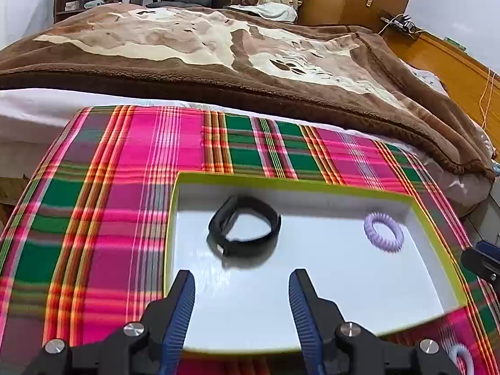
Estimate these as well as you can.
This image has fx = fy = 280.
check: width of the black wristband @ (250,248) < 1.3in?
no

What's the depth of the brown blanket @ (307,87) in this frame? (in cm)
Depth: 67.4cm.

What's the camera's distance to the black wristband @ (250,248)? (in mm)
213mm, roughly.

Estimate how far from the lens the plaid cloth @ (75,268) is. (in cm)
Somewhere near 18.1cm.

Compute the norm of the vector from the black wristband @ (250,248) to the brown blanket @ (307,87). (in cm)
Straight line: 60.5cm.

